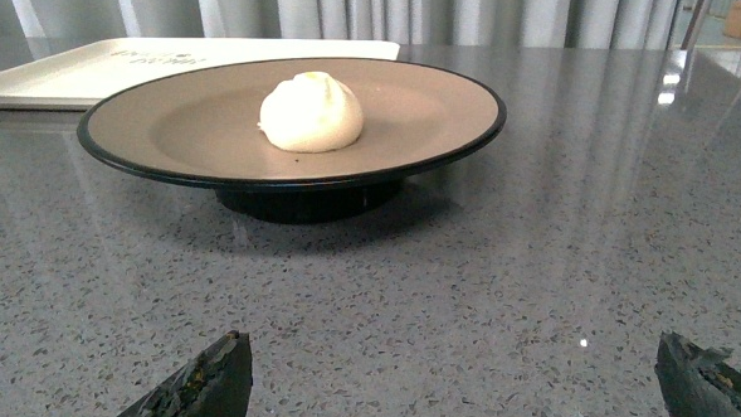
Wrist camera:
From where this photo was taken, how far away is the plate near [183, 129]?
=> About 295 millimetres
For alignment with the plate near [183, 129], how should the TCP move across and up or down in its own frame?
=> 139 millimetres to the left, then 24 millimetres down
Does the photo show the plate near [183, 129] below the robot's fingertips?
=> No
